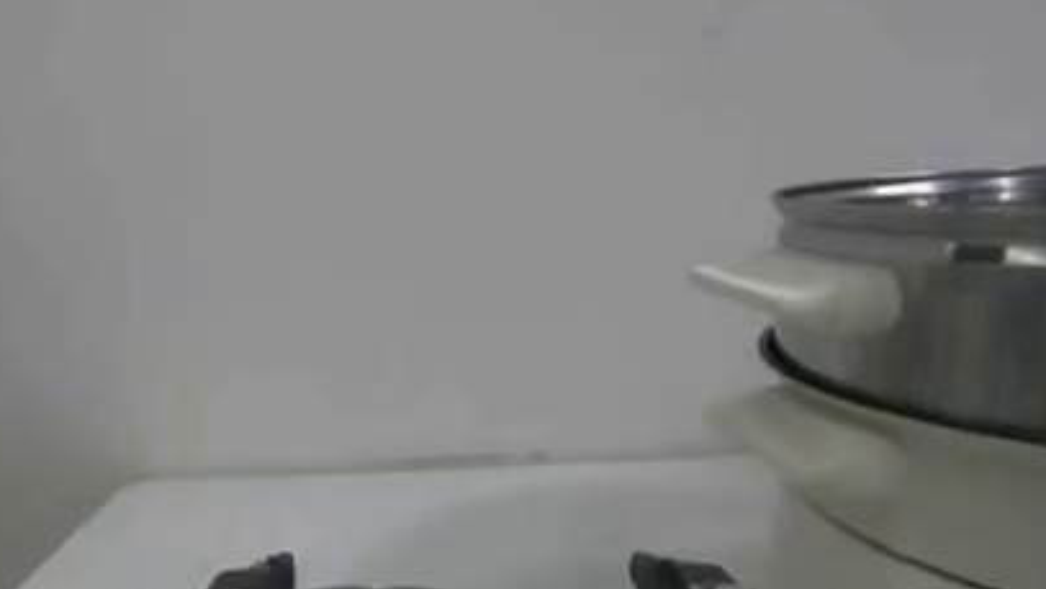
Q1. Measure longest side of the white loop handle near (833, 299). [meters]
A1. 0.083 m

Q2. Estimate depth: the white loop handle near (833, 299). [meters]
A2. 0.301 m

